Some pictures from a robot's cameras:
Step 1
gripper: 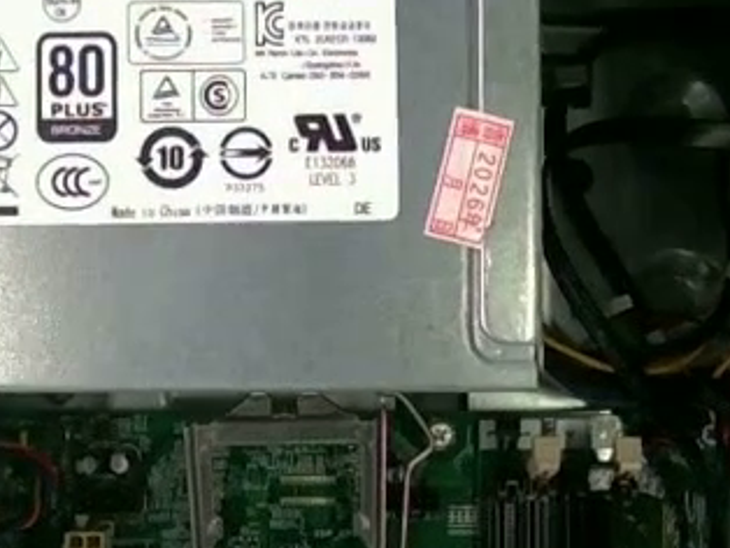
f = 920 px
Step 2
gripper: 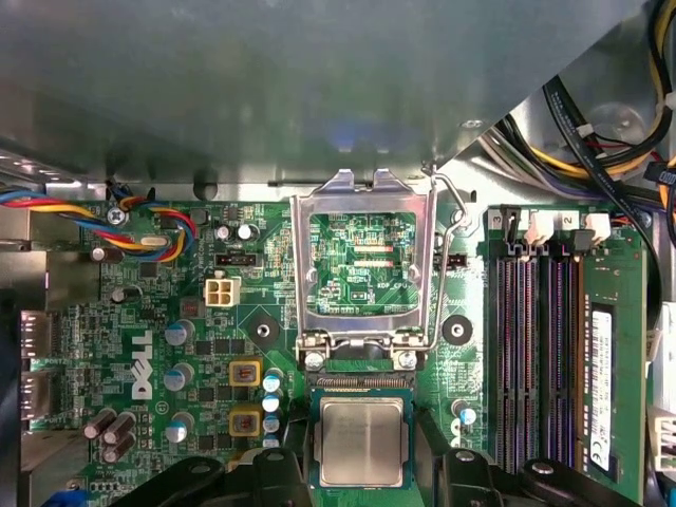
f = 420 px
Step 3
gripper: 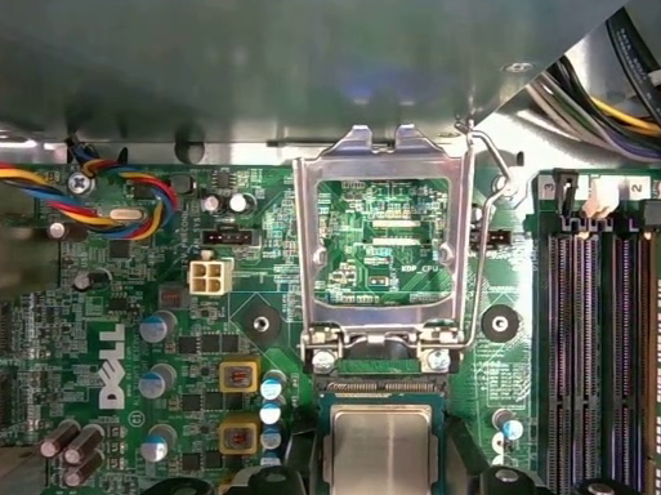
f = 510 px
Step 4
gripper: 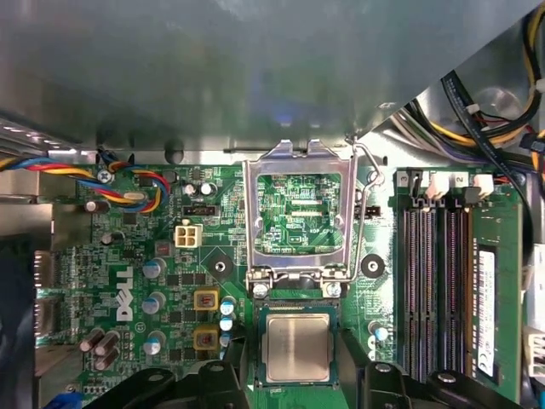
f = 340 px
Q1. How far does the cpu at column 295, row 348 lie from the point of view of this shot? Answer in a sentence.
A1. The cpu at column 295, row 348 sits 15.9 centimeters from the camera.

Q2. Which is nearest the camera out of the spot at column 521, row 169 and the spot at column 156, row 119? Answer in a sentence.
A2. Of the spot at column 521, row 169 and the spot at column 156, row 119, nearest the camera position is the spot at column 156, row 119.

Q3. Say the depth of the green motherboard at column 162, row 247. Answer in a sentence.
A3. The green motherboard at column 162, row 247 appears at a camera distance of 16.4 centimeters.

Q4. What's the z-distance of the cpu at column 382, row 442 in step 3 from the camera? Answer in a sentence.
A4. The cpu at column 382, row 442 in step 3 has a depth from the camera of 15.2 centimeters.

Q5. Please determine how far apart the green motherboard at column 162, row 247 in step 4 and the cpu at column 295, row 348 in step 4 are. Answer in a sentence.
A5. The actual distance between the green motherboard at column 162, row 247 in step 4 and the cpu at column 295, row 348 in step 4 is close to 8.0 centimeters.

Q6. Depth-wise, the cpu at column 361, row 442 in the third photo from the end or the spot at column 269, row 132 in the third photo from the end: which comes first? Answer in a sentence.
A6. Of the cpu at column 361, row 442 in the third photo from the end and the spot at column 269, row 132 in the third photo from the end, nearest the camera position is the spot at column 269, row 132 in the third photo from the end.

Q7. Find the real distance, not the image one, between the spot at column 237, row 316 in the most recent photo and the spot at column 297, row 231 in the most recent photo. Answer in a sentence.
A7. The vector from the spot at column 237, row 316 in the most recent photo to the spot at column 297, row 231 in the most recent photo has a length of 5.2 centimeters.

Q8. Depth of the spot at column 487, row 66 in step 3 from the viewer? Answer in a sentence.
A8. Seen from the camera, the spot at column 487, row 66 in step 3 lies at a depth of 9.2 centimeters.

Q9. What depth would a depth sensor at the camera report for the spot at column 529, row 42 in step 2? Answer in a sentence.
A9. The z-distance from the camera to the spot at column 529, row 42 in step 2 is 6.0 centimeters.

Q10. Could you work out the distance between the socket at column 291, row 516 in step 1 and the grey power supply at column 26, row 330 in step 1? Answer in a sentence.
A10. The estimated distance from the grey power supply at column 26, row 330 in step 1 to the socket at column 291, row 516 in step 1 is 15.2 centimeters.

